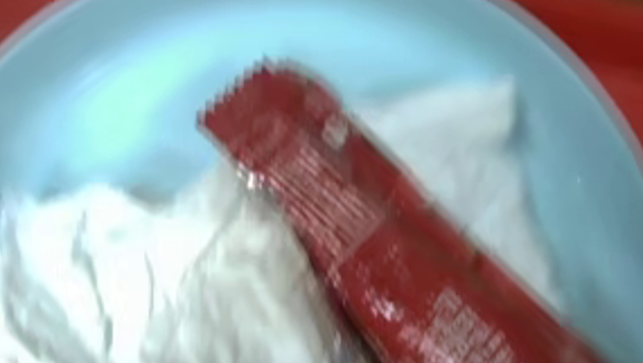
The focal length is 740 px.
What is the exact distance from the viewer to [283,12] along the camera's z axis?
18.0cm

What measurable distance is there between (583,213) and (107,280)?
11.8 cm

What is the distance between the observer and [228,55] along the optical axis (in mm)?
183

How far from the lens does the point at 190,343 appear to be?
0.559 feet

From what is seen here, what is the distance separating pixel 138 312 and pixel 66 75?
2.26 inches

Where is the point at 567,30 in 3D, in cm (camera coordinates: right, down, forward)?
(6.3, -3.8, 18.7)

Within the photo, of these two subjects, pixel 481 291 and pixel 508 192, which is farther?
pixel 508 192

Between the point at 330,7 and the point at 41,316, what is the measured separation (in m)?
0.101

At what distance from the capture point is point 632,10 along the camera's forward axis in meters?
0.185

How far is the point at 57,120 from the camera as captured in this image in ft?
0.575

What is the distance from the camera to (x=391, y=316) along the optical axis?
15.4cm

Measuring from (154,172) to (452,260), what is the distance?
74 millimetres

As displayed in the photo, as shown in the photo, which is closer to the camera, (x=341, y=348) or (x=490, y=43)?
(x=341, y=348)

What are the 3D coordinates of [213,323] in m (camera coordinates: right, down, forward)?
(-0.025, 0.033, 0.171)

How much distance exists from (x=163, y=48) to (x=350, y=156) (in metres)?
0.053

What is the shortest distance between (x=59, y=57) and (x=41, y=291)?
2.16 inches

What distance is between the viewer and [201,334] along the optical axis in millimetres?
171

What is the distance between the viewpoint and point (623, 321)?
0.177 metres

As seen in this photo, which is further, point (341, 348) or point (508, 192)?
point (508, 192)

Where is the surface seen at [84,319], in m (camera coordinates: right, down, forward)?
(-0.056, 0.033, 0.174)

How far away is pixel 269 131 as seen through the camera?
0.169 metres
